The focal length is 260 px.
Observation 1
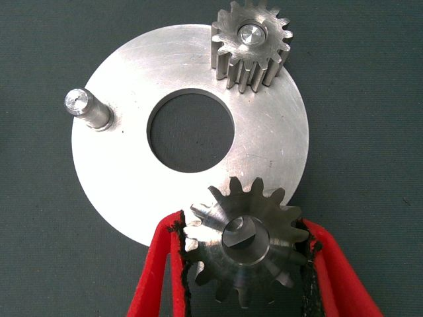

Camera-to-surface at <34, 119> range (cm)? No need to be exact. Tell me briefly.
The depth is 15 centimetres.
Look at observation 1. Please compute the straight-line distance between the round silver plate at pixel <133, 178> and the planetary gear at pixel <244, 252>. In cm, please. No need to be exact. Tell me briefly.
~8 centimetres
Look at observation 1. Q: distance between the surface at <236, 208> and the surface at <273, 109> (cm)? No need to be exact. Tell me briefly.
Straight line: 8 centimetres.
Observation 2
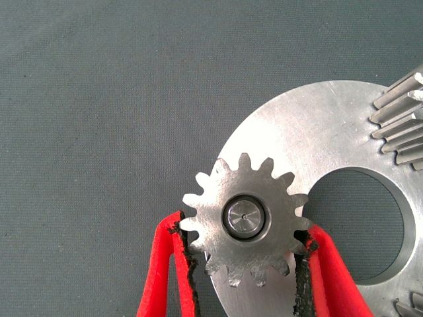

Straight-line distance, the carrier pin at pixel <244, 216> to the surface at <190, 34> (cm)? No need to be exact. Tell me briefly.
Around 11 centimetres, point to point.
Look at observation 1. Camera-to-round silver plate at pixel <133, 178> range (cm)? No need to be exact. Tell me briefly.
That's 14 centimetres.
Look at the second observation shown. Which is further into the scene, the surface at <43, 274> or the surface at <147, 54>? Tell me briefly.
Looks like the surface at <147, 54>.
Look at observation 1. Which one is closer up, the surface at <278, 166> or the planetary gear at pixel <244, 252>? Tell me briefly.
Closer: the planetary gear at pixel <244, 252>
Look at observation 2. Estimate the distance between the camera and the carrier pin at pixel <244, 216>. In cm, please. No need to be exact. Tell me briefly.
The depth is 8 centimetres.
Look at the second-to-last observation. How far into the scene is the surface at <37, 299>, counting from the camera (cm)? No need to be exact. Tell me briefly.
It's about 13 centimetres away.
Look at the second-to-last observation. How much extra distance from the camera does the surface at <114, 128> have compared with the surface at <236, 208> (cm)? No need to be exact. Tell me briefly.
6 centimetres farther.
